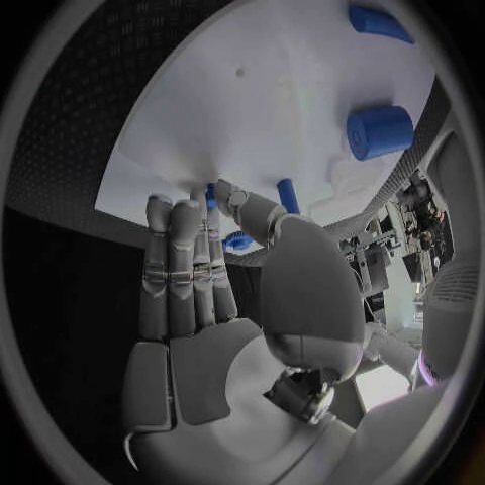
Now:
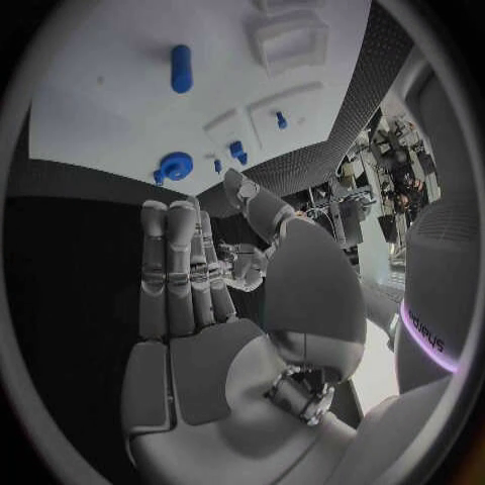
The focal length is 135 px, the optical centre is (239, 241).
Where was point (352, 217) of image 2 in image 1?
[377, 263]
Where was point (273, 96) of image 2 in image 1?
[330, 198]
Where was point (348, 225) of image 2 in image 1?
[373, 272]
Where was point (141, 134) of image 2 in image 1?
[222, 219]
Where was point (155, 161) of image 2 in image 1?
[223, 235]
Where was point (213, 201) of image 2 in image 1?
[254, 257]
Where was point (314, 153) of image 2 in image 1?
[349, 221]
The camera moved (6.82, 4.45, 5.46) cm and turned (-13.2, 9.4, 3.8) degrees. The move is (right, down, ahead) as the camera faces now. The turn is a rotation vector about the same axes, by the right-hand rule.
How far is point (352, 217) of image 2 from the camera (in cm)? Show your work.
Match in image 1: (377, 263)
Lens distortion: too large to triangulate
Estimated depth ≈ 112.1 cm
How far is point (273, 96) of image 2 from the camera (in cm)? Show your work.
Match in image 1: (330, 198)
Lens distortion: too large to triangulate
Estimated depth ≈ 13.7 cm
